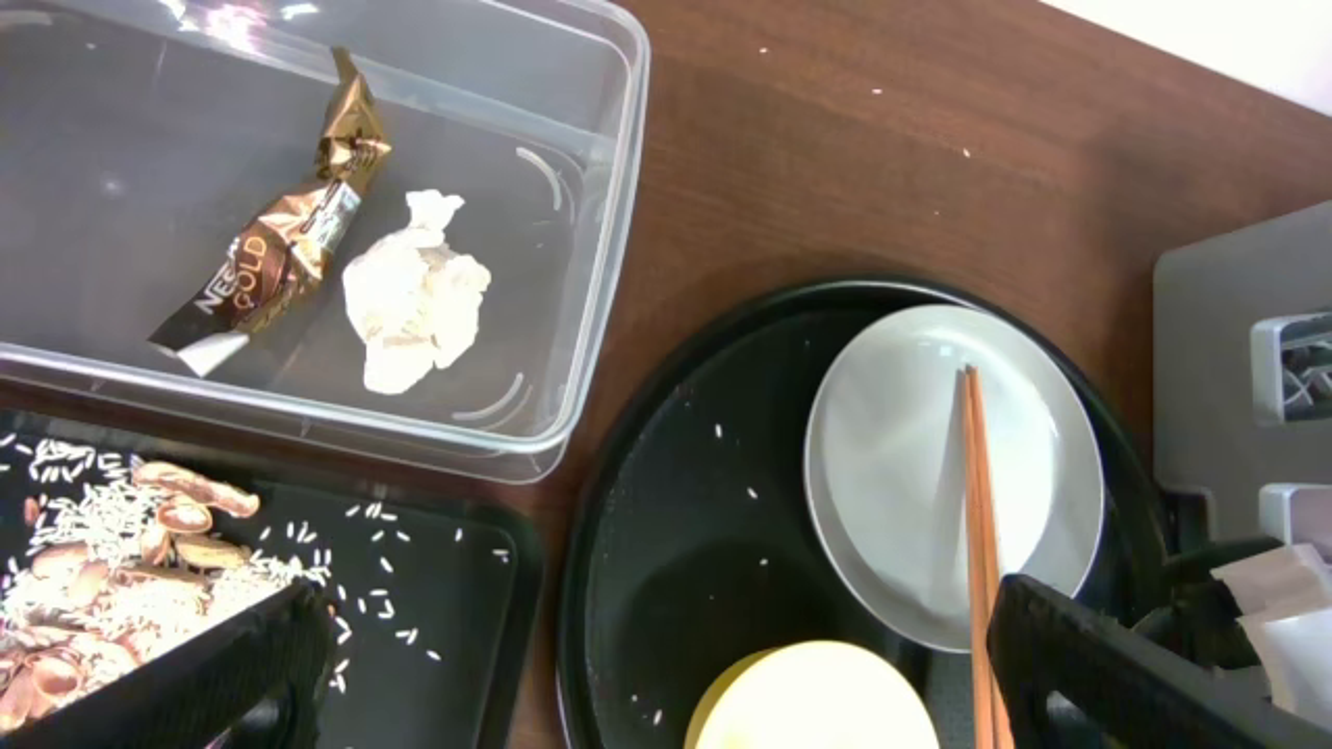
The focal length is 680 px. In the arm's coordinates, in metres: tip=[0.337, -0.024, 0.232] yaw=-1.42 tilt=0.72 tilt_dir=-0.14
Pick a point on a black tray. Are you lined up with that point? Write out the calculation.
Black tray: pixel (700, 579)
Where the gripper would land if it went straight down: (540, 557)
Offset right in the picture ≈ 0.080 m
Offset up in the picture ≈ -0.011 m
Picture right, in the arm's axes = (cos(yaw), sin(yaw)) = (cos(-1.42), sin(-1.42)) = (0.150, -0.989)
Picture up, in the arm's axes = (-sin(yaw), cos(yaw)) = (0.989, 0.150)
Move = offset right * picture right + offset up * picture up = 0.080 * (0.150, -0.989) + (-0.011) * (0.989, 0.150) = (0.001, -0.081) m
Target = tip + move = (0.337, -0.024) + (0.001, -0.081) = (0.338, -0.105) m
Length of the move = sqrt(0.001^2 + (-0.081)^2) = 0.081 m
Lined up (within 0.02 m)? 0.081 >= 0.02, so no
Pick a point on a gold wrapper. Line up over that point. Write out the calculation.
Gold wrapper: pixel (284, 246)
Where the gripper would land if it went straight down: (540, 557)
Offset right in the picture ≈ -0.119 m
Offset up in the picture ≈ 0.132 m
Picture right, in the arm's axes = (cos(yaw), sin(yaw)) = (cos(-1.42), sin(-1.42)) = (0.150, -0.989)
Picture up, in the arm's axes = (-sin(yaw), cos(yaw)) = (0.989, 0.150)
Move = offset right * picture right + offset up * picture up = -0.119 * (0.150, -0.989) + 0.132 * (0.989, 0.150) = (0.113, 0.137) m
Target = tip + move = (0.337, -0.024) + (0.113, 0.137) = (0.450, 0.113) m
Length of the move = sqrt(0.113^2 + 0.137^2) = 0.178 m
Lined up before moving (within 0.02 m)? 0.178 >= 0.02, so no
